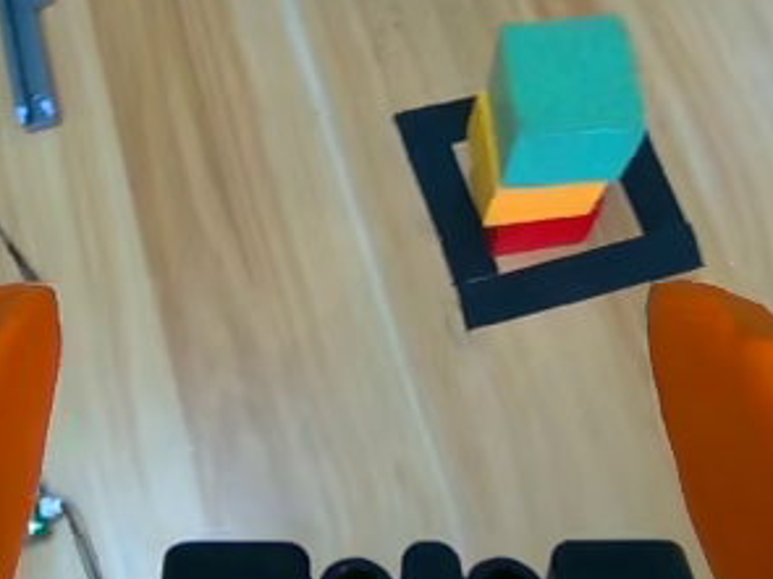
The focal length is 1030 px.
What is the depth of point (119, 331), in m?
0.423
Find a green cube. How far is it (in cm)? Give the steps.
Location: (567, 103)
Endpoints: (558, 22), (574, 181)
Apparent size = √((574 − 558)² + (181 − 22)²) = 160 px
Physical size ≈ 5.3 cm
Distance = focal length × physical size ÷ apparent size = 1030 × 5.3 ÷ 160 = 34.1 cm
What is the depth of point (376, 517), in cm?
39.5
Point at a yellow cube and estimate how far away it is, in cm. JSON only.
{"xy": [504, 203], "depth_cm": 36.6}
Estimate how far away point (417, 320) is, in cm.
41.9
